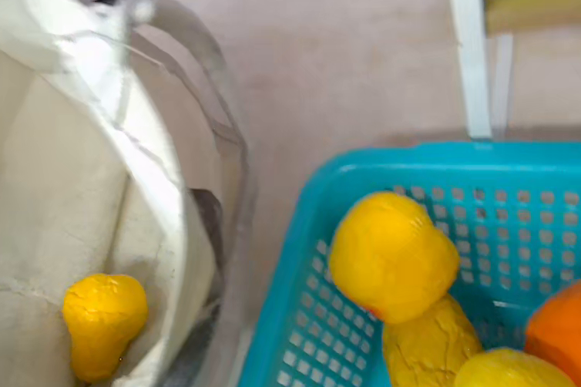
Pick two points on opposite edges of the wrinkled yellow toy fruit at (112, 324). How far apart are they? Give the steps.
Physical span ≈ 6.0 cm
Edges: (70, 332), (146, 319)
Span in the image = √((146 − 70)² + (332 − 319)²) = 77 px
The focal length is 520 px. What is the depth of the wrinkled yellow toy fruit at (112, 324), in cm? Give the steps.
Depth = focal length × physical span / span in the image = 520 × 6.0 / 77 = 40.5 cm
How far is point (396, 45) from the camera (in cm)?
47.0
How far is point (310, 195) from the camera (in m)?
0.302
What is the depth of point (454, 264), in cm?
27.2
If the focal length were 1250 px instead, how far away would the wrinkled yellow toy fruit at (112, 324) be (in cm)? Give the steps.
Depth = focal length × physical span / span in the image = 1250 × 6.0 / 77 = 97.4 cm
